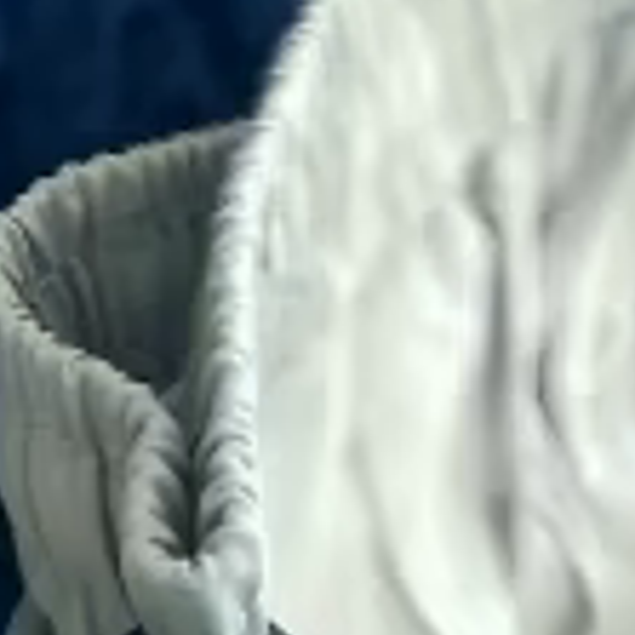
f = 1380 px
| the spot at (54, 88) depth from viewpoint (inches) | 8.8 |
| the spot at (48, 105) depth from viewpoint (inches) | 8.8 |
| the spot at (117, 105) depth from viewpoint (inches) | 9.0 |
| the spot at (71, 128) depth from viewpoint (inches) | 8.9 |
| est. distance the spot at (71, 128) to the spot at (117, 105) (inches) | 0.4 |
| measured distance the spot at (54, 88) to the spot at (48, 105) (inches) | 0.1 |
